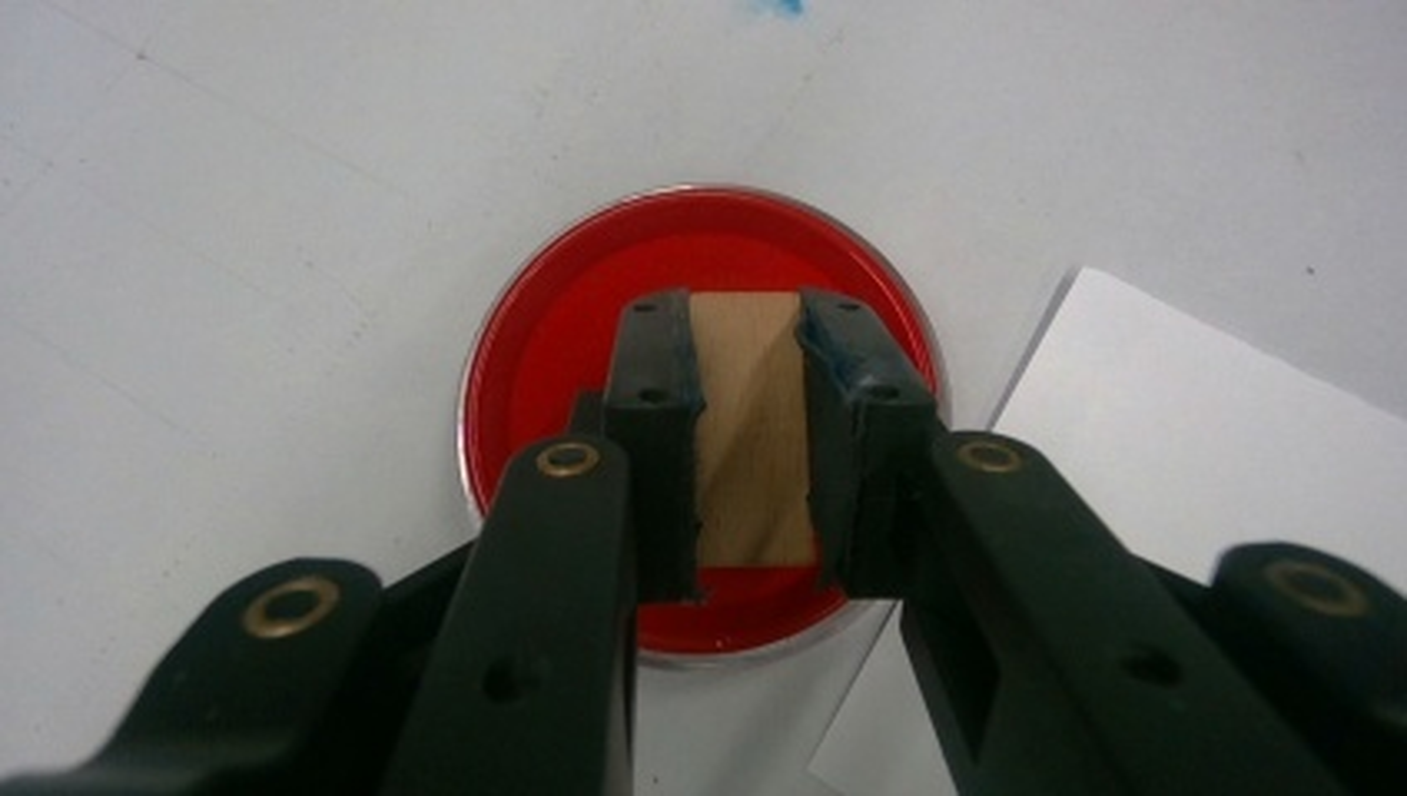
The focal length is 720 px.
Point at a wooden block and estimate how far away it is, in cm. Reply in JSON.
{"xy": [751, 436], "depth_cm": 9.1}
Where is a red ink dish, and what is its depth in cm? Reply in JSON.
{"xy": [542, 356], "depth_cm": 11.9}
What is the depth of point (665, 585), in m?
0.081
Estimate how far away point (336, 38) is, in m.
0.153
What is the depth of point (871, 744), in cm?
11.5
